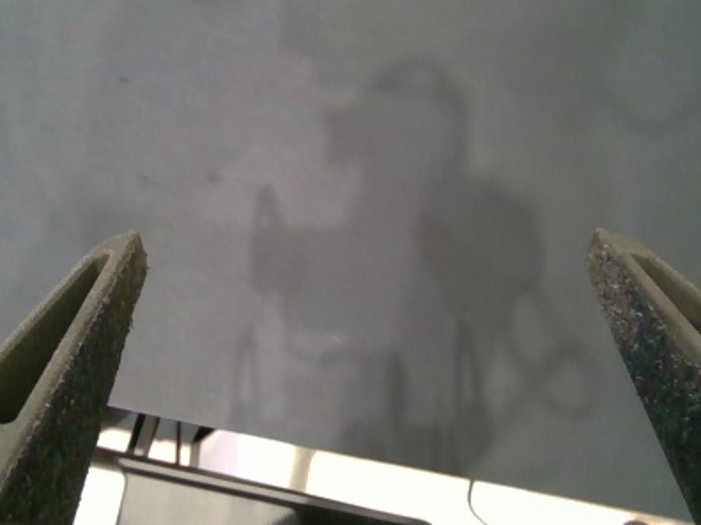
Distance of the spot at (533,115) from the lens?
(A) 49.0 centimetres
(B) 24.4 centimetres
B

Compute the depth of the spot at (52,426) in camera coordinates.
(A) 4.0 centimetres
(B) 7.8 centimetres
B

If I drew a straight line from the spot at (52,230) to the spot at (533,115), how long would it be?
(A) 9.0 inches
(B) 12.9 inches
A

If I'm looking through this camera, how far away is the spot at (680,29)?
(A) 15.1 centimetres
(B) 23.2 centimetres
B

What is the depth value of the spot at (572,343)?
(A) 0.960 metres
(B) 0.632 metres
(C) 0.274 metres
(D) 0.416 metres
C

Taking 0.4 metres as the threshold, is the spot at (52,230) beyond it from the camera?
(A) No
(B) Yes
A

